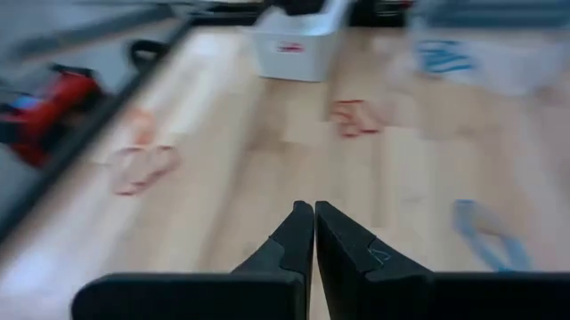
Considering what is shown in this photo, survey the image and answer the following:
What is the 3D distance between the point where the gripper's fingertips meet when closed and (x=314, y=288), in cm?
17.9

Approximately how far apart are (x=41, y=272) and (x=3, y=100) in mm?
1525

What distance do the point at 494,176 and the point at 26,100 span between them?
1.792m

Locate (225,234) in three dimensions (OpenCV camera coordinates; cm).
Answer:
(-6.5, 7.5, 30.4)

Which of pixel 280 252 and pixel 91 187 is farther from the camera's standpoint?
pixel 91 187

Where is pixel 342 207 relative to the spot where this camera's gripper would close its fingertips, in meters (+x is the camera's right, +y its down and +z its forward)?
(0.049, 0.029, 0.201)

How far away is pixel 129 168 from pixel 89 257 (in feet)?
0.394

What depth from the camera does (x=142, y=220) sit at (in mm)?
325

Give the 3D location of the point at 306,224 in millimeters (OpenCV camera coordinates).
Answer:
(6, 18, 84)

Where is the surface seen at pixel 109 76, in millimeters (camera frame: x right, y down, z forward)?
(-1339, -646, 2146)

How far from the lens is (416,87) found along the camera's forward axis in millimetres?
428

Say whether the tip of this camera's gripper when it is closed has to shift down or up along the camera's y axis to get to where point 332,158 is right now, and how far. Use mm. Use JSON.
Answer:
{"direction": "up", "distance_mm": 24}

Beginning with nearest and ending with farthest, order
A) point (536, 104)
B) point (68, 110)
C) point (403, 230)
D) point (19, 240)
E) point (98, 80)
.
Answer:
point (403, 230)
point (19, 240)
point (536, 104)
point (68, 110)
point (98, 80)

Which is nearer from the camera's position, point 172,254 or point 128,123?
point 172,254

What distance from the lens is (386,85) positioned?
43.6 centimetres

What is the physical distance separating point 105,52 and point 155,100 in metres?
2.473

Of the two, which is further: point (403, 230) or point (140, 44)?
point (140, 44)

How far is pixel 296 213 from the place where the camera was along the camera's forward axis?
0.306ft

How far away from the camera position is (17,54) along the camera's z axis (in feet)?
8.277

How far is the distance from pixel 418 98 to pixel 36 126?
1.573 m

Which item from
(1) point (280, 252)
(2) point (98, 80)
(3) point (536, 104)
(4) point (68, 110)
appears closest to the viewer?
(1) point (280, 252)

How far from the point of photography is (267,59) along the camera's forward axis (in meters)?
0.448

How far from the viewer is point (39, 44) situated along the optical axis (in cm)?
262.7

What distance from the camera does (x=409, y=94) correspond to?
0.419 meters

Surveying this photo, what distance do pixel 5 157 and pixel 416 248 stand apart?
88.27 inches

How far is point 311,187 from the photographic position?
33.2 cm

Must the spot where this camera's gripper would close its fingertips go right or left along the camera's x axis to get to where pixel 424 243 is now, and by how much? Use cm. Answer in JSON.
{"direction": "right", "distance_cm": 12.2}
